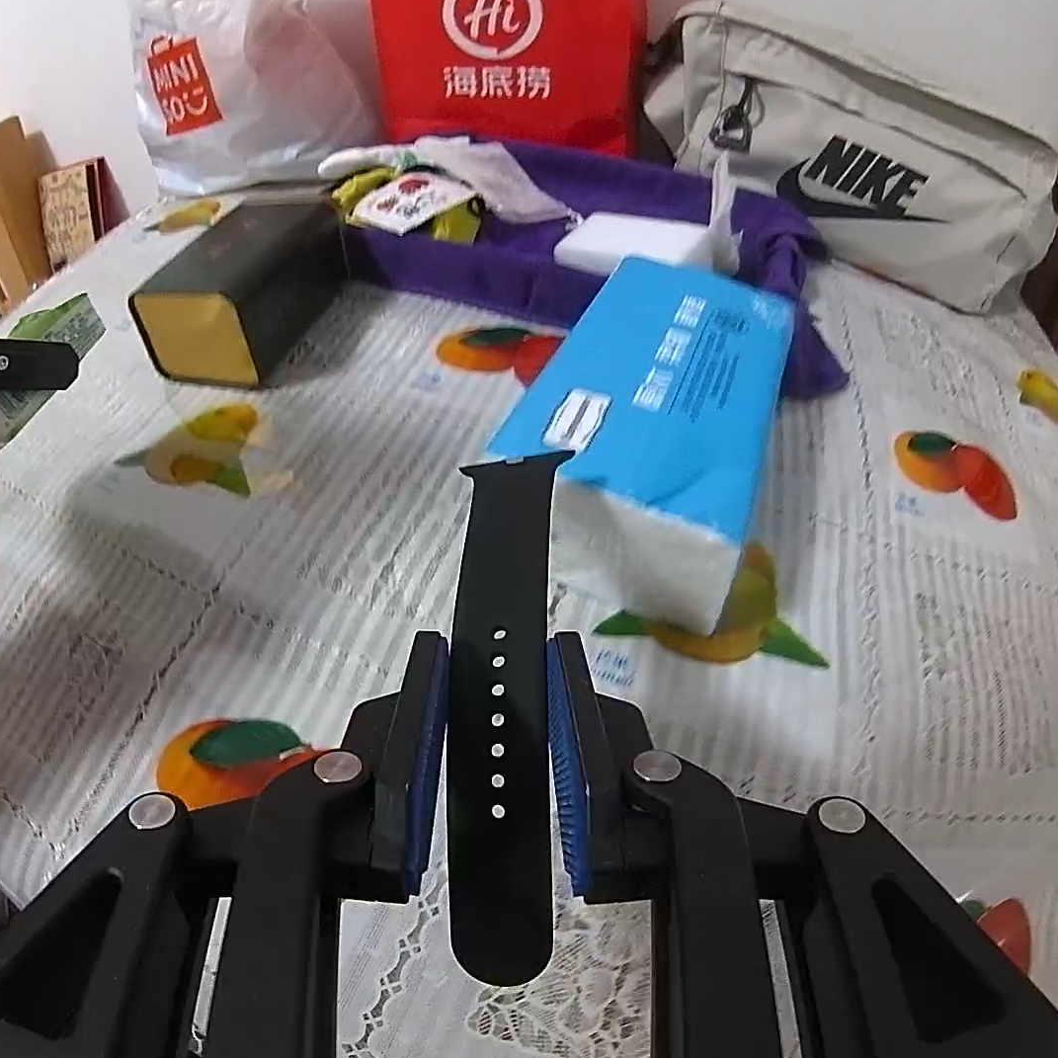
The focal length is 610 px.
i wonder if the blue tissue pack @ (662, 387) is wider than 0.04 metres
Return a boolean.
true
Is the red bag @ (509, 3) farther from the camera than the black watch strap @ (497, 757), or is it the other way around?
the red bag
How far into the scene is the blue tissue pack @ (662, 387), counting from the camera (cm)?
about 20 centimetres
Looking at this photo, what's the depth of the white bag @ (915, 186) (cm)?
about 33 centimetres
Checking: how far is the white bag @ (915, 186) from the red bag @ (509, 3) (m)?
about 0.35 metres
